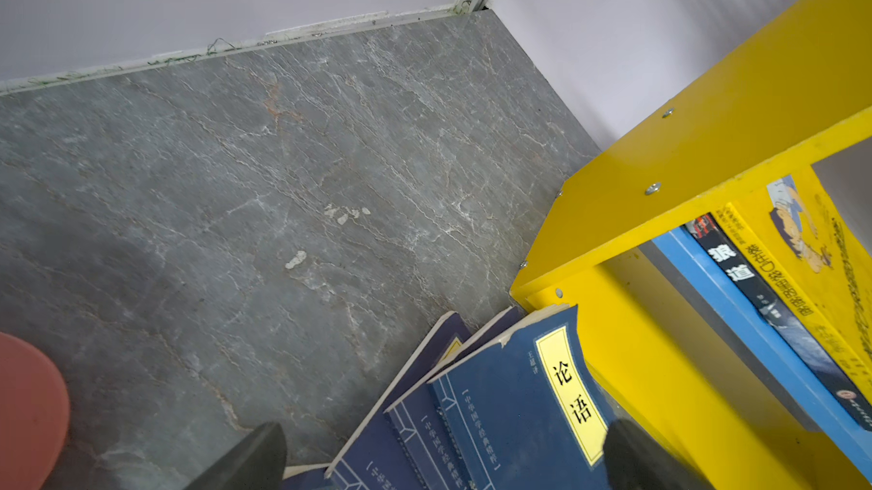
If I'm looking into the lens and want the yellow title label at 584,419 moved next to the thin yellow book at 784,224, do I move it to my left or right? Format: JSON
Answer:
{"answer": "left"}
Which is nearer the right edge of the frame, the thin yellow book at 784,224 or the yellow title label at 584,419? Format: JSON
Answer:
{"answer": "the thin yellow book"}
